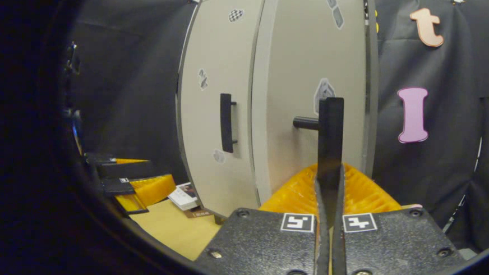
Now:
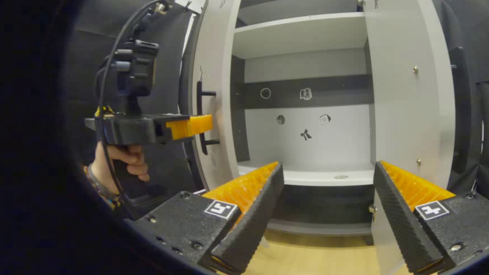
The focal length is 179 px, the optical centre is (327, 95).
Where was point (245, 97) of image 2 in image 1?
hidden
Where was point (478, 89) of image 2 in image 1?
[481, 104]
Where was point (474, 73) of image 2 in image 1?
[480, 87]
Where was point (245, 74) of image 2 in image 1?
hidden
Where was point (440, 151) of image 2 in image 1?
moved
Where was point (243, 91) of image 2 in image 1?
hidden
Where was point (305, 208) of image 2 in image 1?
hidden
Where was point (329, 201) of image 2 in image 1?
hidden
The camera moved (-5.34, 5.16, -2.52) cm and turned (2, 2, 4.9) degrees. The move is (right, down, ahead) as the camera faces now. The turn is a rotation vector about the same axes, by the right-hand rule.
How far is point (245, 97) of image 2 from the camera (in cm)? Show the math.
Same point in image 1: hidden, so can't triangulate
Depth by eye: about 72.5 cm
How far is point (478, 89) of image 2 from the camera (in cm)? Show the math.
Same point in image 1: (481, 104)
Lens distortion: too large to triangulate
Depth by eye: about 78.4 cm
